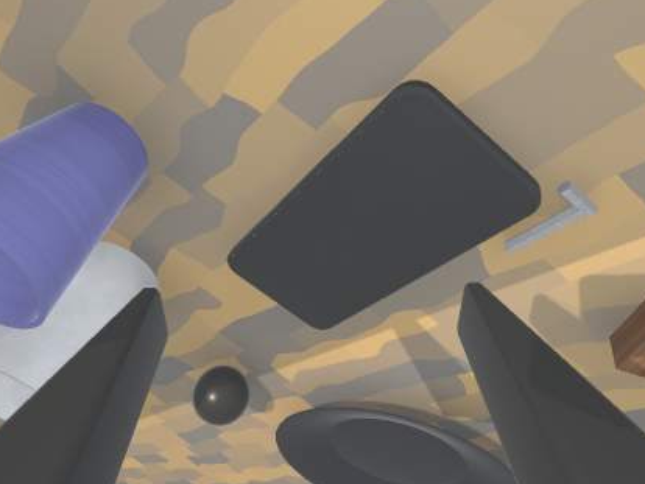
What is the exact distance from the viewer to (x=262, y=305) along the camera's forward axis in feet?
0.996

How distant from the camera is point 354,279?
0.816 feet

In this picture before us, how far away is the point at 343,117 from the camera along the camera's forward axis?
193 mm

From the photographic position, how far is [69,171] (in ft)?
0.632

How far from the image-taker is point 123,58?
0.665 feet

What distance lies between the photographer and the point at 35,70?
22.2cm

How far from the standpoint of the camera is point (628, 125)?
16.5cm

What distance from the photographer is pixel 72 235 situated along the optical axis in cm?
18.9

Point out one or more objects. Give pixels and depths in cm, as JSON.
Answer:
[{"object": "hex key", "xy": [558, 220], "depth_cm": 19.3}, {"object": "cup", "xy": [19, 212], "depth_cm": 17.0}, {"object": "ball", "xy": [220, 396], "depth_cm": 34.1}, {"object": "phone", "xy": [385, 209], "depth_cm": 21.0}, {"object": "plate", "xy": [401, 469], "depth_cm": 40.1}]

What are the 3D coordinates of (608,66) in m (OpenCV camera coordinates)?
(0.094, -0.059, 0.153)

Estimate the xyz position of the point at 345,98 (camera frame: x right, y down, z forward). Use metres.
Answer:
(0.009, -0.059, 0.187)
